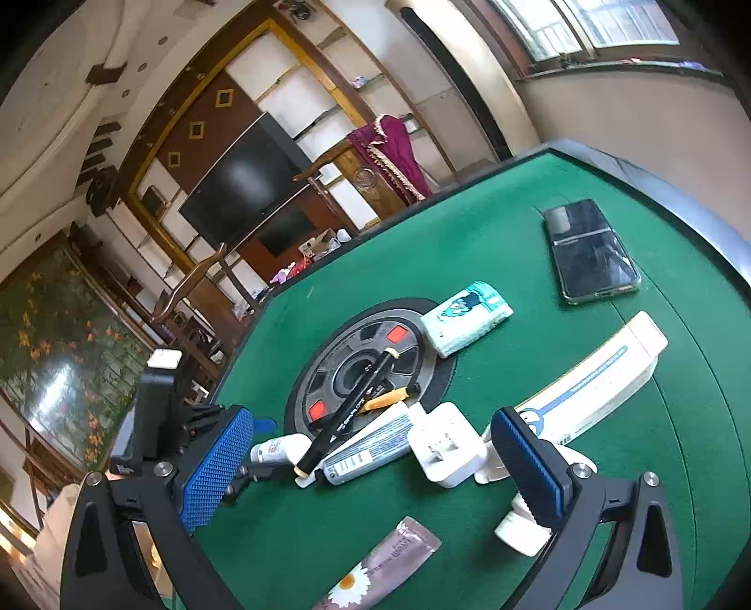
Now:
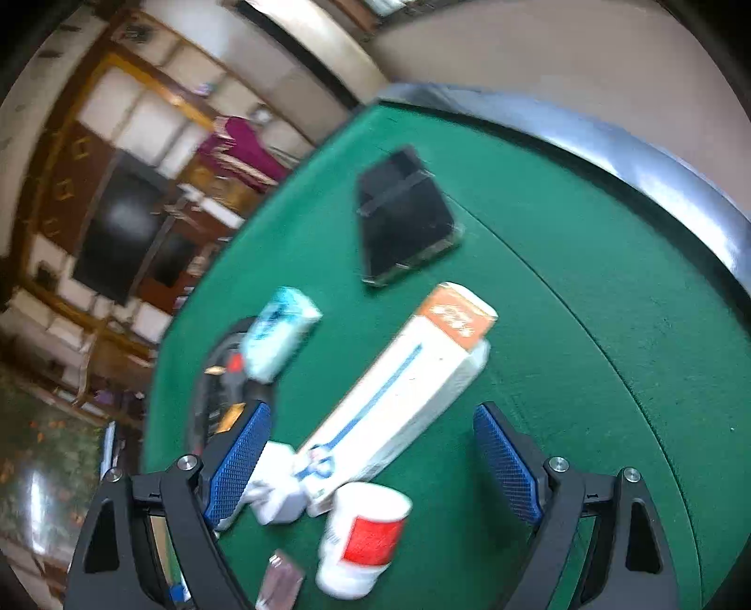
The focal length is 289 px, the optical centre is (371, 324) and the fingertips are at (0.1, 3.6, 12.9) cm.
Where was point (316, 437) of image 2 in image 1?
[529, 403]
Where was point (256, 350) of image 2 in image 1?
[445, 326]
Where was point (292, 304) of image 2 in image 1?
[493, 296]
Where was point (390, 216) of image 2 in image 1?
[582, 251]
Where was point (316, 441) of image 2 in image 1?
[529, 406]
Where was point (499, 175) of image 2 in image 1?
[664, 248]
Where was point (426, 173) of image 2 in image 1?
[609, 227]
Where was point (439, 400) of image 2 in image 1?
[623, 395]
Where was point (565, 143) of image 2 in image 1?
[713, 242]
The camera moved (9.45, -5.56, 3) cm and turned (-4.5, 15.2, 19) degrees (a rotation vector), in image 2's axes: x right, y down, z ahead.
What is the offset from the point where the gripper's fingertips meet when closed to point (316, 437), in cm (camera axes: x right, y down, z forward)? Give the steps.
Match in image 1: (529, 403)
Lens distortion: too large to triangulate
Depth by eye ≈ 15.6 cm
Right of the camera ≈ -3.2 cm
Down from the camera ≈ 6.5 cm
From the fingertips = (right, down, depth) - fingertips = (-3.2, 6.5, 15.6) - (0.1, 3.6, 12.9) = (-3.3, 2.9, 2.7) cm
If I closed now, would that point be between the fingertips? no
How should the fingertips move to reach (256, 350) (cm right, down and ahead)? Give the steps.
Match in image 1: (445, 326)
Lens distortion: too large to triangulate
Depth by eye ≈ 25.3 cm
Right of the camera ≈ -10.7 cm
Down from the camera ≈ 2.5 cm
From the fingertips = (right, down, depth) - fingertips = (-10.7, 2.5, 25.3) - (0.1, 3.6, 12.9) = (-10.8, -1.1, 12.4) cm
If I closed now, would that point be between the fingertips? no
